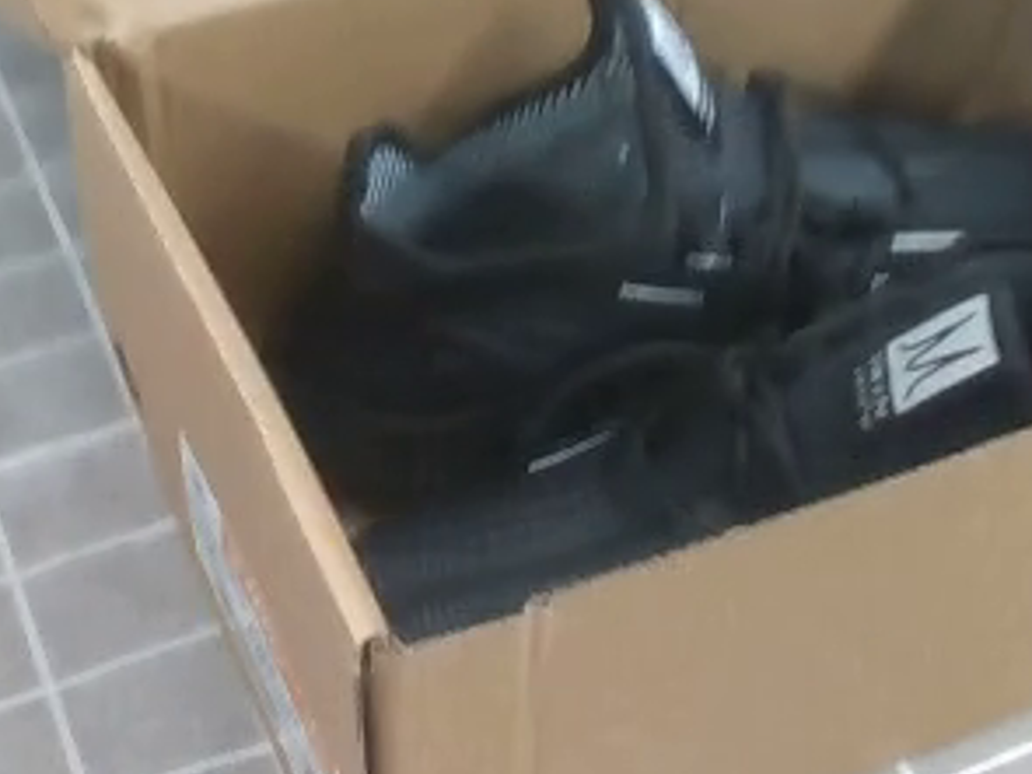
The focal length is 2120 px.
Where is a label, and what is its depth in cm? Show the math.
Position in the image: (939, 351)
Endpoints: (889, 379), (992, 327)
Apparent size = sqrt((992 - 889)^2 + (379 - 327)^2) = 115 px
Real size ≈ 2.8 cm
Distance from the camera = focal length * real size / apparent size = 2120 * 2.8 / 115 = 51.6 cm
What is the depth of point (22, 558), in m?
0.601
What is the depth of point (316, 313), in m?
0.607
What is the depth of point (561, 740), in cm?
46.3
